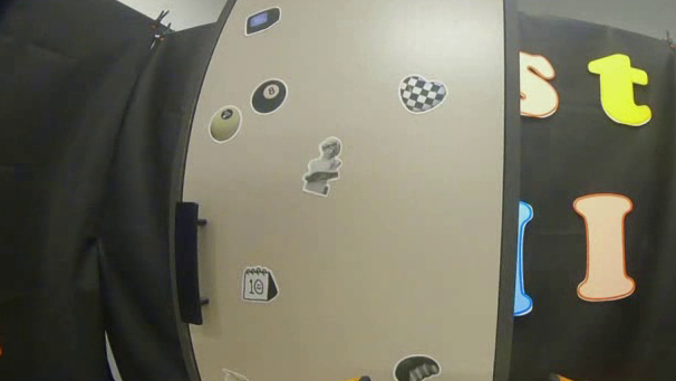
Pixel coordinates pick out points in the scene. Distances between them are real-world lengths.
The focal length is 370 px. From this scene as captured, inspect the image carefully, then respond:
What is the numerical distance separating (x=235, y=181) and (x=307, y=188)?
3.45 inches

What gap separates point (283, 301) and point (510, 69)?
1.221ft

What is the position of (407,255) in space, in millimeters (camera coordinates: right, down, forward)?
(67, 71, 336)

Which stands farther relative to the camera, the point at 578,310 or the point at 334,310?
the point at 578,310

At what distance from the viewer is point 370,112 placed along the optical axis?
0.36 metres

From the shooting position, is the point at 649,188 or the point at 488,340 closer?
the point at 488,340

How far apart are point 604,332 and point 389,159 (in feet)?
2.94

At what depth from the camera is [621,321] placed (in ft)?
2.25

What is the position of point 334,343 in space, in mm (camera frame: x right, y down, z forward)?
(-13, 177, 342)

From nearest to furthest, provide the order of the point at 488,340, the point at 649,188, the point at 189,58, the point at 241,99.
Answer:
the point at 488,340 < the point at 241,99 < the point at 649,188 < the point at 189,58

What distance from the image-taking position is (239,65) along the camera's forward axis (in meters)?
0.41

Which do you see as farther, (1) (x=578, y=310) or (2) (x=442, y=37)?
(1) (x=578, y=310)

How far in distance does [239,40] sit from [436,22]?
0.819 ft

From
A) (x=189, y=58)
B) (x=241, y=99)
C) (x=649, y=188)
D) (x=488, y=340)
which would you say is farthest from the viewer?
(x=189, y=58)

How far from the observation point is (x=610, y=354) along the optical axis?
0.68 metres

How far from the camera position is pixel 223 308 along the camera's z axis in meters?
0.38

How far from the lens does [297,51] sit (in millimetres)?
398

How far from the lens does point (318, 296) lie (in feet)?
1.15

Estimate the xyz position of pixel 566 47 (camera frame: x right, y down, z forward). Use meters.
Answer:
(0.719, -0.600, 0.953)

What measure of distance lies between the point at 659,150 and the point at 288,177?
3.338 ft

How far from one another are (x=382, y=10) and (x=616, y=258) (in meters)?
0.91

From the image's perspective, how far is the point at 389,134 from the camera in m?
0.36

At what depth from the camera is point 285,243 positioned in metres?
0.37
